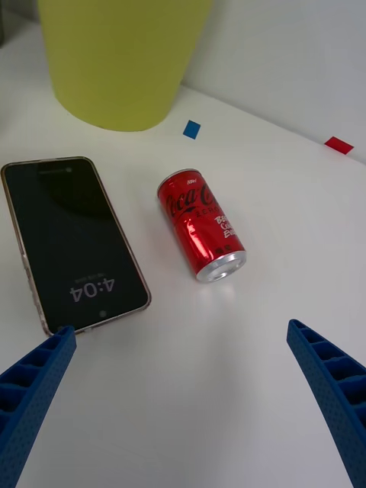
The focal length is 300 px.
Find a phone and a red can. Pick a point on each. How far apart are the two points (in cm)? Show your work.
Phone: pixel (72, 241), depth: about 23.8 cm
Red can: pixel (201, 224), depth: about 27.2 cm
Difference across the image: about 10.6 cm
Depth difference = 27.2 - 23.8 = 3.4 cm
Distance = sqrt(difference across the image^2 + depth difference^2) = sqrt(10.6^2 + 3.4^2) = 11.1 cm
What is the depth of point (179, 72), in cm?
35.4
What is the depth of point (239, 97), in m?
0.479
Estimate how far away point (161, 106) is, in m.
0.380
